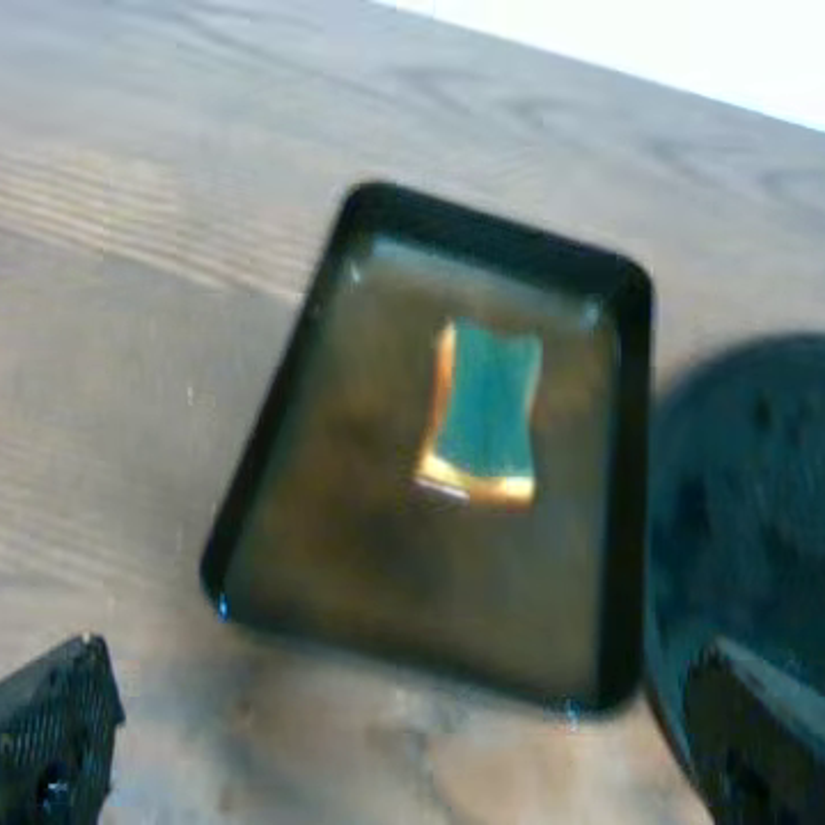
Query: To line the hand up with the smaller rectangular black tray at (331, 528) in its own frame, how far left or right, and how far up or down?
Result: Move the gripper 3.4 centimetres to the left and 13.1 centimetres down.
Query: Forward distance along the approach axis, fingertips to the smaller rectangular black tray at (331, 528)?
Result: Looks like 22.1 centimetres.
